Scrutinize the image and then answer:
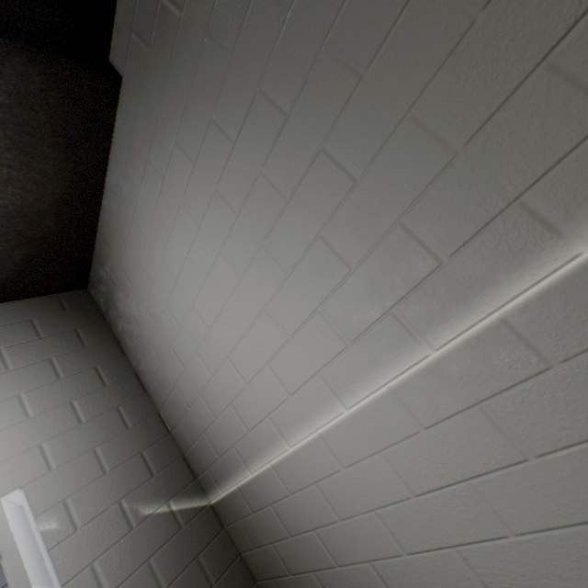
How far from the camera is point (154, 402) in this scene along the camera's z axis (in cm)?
206

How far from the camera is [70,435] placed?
1720 millimetres

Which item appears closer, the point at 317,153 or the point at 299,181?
the point at 317,153

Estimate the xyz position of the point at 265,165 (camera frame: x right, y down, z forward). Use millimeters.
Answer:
(-103, -455, 1043)

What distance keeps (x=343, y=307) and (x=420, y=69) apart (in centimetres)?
66

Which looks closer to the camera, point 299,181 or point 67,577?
point 299,181

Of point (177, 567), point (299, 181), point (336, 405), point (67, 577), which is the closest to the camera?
point (299, 181)

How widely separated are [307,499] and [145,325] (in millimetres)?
1367

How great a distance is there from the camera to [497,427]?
77 cm

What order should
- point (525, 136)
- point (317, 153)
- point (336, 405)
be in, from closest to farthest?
point (525, 136), point (317, 153), point (336, 405)

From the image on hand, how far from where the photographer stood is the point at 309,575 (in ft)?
4.61

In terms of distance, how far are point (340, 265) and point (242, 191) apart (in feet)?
1.64

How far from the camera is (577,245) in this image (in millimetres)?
605

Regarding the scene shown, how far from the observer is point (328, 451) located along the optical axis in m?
1.15

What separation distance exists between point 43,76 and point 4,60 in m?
0.13

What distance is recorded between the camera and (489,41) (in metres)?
0.62

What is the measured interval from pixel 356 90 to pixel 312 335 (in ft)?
2.52

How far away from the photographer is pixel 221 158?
116cm

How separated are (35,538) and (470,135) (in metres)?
2.33

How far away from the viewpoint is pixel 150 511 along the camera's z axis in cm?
168

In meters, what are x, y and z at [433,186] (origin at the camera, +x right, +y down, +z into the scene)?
(0.35, -0.27, 0.74)

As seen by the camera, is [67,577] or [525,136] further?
[67,577]

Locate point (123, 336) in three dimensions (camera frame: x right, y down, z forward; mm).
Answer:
(-1244, 312, 2146)
